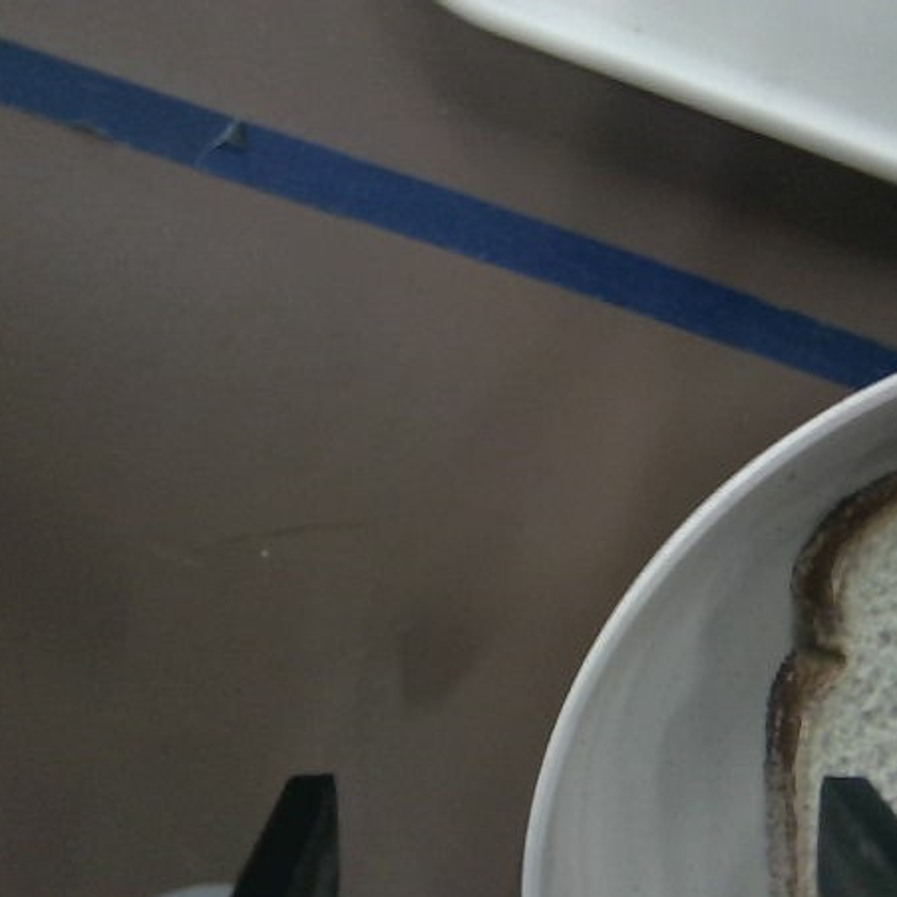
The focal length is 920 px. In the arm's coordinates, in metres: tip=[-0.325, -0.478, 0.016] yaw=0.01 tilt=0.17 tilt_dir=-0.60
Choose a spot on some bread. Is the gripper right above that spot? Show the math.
Bread: pixel (860, 701)
Going straight down, the gripper lands at: (568, 801)
Error right in the picture ≈ 0.056 m
Error up in the picture ≈ 0.012 m
Picture right, in the arm's axes = (cos(yaw), sin(yaw)) = (cos(0.01), sin(0.01)) = (1.000, 0.010)
Picture up, in the arm's axes = (-sin(yaw), cos(yaw)) = (-0.010, 1.000)
Move = error right · picture right + error up · picture up = 0.056 · (1.000, 0.010) + 0.012 · (-0.010, 1.000) = (0.056, 0.013) m
Target = tip + move = (-0.325, -0.478) + (0.056, 0.013) = (-0.269, -0.465) m
Distance to move = √(0.056² + 0.013²) = 0.057 m
Lined up (within 0.02 m)? 0.057 ≥ 0.02, so no
